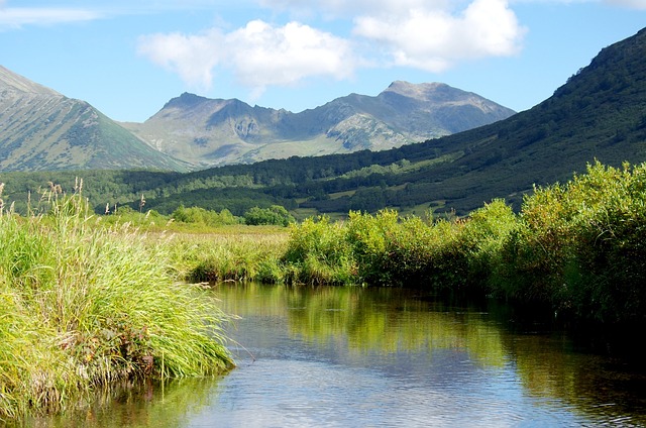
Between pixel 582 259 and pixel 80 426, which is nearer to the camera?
pixel 80 426

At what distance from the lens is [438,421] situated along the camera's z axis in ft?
48.2

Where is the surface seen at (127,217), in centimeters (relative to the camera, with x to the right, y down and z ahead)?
(-873, 16, 3666)

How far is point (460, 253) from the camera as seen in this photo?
149 ft

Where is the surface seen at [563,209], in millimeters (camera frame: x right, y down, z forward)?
(10114, -191, 34438)

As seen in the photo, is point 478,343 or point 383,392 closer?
point 383,392

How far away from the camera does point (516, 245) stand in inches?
1414

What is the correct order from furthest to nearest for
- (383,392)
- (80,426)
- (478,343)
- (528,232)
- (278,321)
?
(528,232) → (278,321) → (478,343) → (383,392) → (80,426)

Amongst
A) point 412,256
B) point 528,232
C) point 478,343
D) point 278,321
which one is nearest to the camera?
point 478,343

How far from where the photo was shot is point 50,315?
1554 cm

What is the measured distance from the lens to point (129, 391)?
54.2 feet

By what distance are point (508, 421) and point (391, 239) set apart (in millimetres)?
34064

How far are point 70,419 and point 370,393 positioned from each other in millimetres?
6067

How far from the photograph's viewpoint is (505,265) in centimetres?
3706

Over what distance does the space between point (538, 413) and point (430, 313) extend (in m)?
16.7

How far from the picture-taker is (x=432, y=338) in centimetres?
2497

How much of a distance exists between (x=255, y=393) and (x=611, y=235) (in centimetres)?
1501

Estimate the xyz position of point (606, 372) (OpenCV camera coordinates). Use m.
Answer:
(6.71, 3.77, 19.42)

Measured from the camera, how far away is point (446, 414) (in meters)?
15.2

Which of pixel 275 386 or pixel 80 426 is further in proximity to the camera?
pixel 275 386

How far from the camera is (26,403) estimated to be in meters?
14.0

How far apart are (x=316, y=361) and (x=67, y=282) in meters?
7.15

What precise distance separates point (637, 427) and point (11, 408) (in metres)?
10.7
